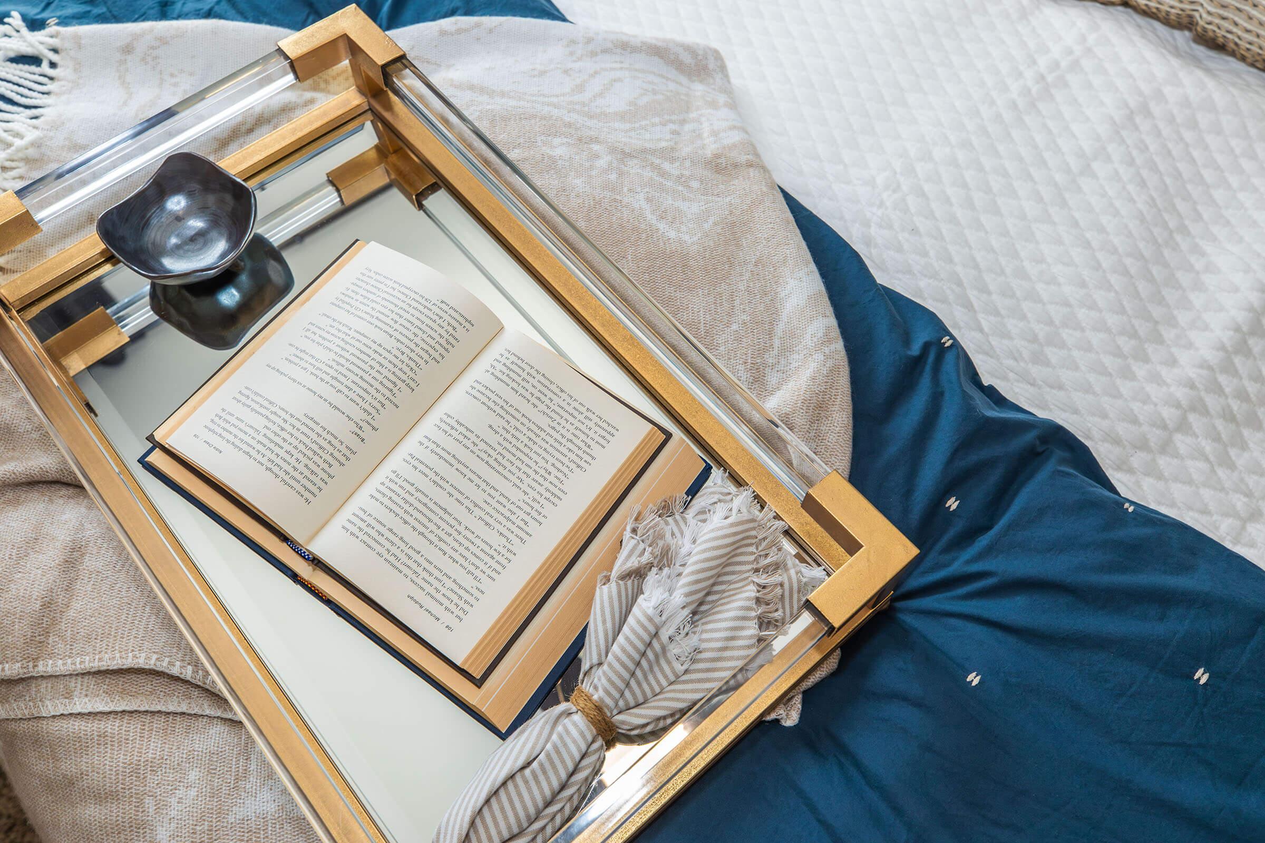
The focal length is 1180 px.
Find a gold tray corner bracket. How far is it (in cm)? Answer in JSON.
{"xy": [860, 547], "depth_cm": 78.1}
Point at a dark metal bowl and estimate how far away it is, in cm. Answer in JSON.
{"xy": [181, 221], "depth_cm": 93.4}
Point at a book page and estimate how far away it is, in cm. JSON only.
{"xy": [481, 492], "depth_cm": 80.6}
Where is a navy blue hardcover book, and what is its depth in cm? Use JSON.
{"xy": [425, 476], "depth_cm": 80.8}
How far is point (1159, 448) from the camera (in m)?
0.997
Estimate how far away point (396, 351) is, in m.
0.844
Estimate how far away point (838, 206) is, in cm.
112.0
